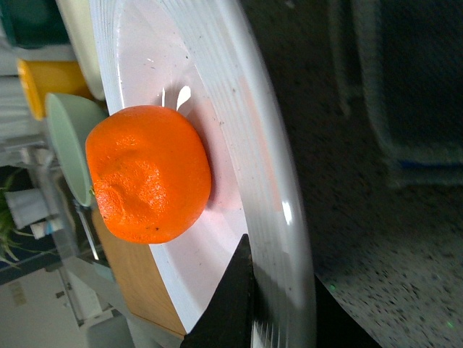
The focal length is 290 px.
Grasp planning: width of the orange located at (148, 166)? 57 millimeters.
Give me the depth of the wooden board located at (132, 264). 435 millimeters.
